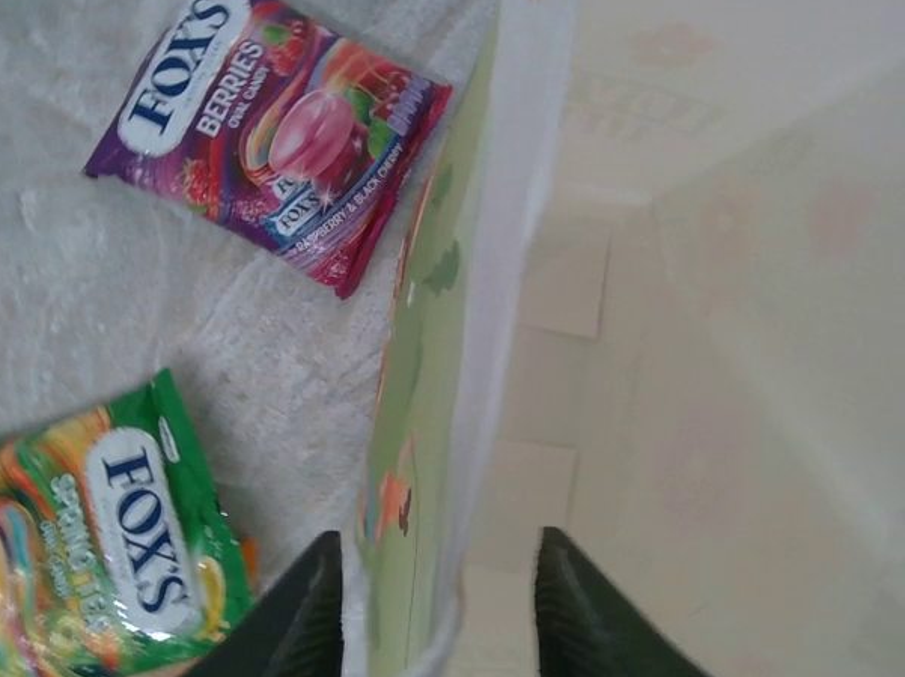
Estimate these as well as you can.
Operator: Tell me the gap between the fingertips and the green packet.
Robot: 9.5 in
